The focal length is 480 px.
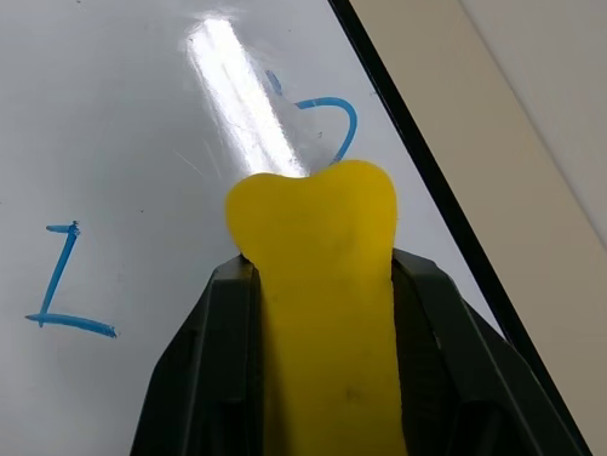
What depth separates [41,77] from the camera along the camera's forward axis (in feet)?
0.40

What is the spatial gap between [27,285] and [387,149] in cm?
9.8

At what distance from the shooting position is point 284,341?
0.09 m

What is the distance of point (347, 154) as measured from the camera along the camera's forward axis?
12.5 cm

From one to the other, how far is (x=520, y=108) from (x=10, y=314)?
153 millimetres

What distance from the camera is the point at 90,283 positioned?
0.379 feet

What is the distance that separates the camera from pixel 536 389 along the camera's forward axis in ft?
0.21

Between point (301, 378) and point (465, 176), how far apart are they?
8.2 cm

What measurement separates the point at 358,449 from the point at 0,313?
0.09 m

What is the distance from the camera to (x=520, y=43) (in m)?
0.15

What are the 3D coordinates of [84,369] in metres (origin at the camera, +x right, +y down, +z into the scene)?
(-0.053, 0.034, 0.112)

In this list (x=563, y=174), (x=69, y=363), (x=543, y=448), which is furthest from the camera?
(x=563, y=174)

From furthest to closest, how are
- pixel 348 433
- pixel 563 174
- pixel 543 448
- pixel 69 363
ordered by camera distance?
pixel 563 174 > pixel 69 363 > pixel 348 433 > pixel 543 448

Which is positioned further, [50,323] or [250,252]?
[50,323]

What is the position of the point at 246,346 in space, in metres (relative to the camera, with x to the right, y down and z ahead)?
(-0.008, 0.017, 0.068)

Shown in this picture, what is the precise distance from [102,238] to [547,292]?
119mm

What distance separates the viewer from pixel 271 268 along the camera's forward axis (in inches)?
3.48

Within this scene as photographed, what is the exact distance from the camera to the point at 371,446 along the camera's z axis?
8.2 cm

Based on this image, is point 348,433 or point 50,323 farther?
point 50,323

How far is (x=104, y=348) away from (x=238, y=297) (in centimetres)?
5.4

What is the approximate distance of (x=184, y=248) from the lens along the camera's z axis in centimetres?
11.8

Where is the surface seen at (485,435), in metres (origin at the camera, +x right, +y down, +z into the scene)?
(0.024, 0.027, 0.064)
